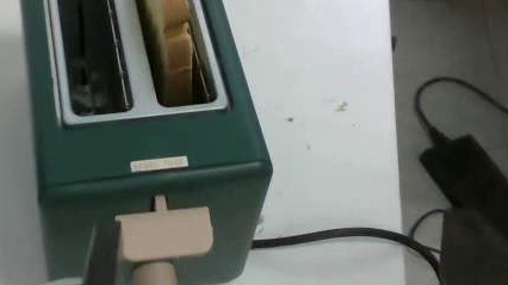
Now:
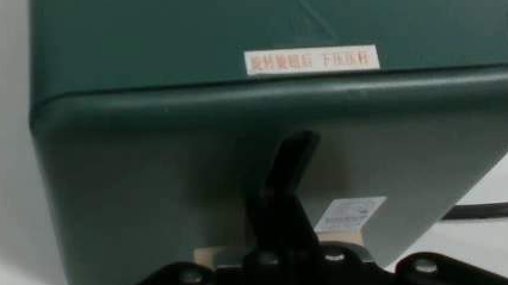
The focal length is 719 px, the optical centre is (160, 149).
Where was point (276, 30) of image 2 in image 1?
[144, 151]
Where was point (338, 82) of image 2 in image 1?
[170, 173]
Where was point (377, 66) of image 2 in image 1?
[187, 165]
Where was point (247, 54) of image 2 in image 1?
[131, 162]
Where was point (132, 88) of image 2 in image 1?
[82, 180]
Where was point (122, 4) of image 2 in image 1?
[76, 144]
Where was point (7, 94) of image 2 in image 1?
[9, 190]
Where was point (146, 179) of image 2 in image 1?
[92, 223]
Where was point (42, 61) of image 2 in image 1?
[42, 171]
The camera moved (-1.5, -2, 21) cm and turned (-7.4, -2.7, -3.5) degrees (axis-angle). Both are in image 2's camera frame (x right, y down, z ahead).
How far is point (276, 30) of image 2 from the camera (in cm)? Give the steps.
Same point in image 1: (144, 151)
Lens distortion: small
Corrected for the turn = (144, 151) rotated by (7.4, 2.7, 3.5) degrees = (181, 58)
Disparity in x = 181 - 276 = -95 px
Pixels from centre = 181 - 160 = 21 px
Depth = (focal length * move right - pixels from centre * move ahead) / disparity = (719 * (-1.5) - 21 * 21) / (-95) = (-1078.5 - 441) / (-95) = -1519.5 / (-95) = 16.0 cm
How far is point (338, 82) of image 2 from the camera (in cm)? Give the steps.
Same point in image 1: (170, 173)
Lens distortion: small
Corrected for the turn = (170, 173) rotated by (7.4, 2.7, 3.5) degrees = (205, 82)
Disparity in x = 205 - 338 = -133 px
Pixels from centre = 205 - 160 = 45 px
Depth = (focal length * move right - pixels from centre * move ahead) / disparity = (719 * (-1.5) - 45 * 21) / (-133) = (-1078.5 - 945) / (-133) = -2023.5 / (-133) = 15.2 cm
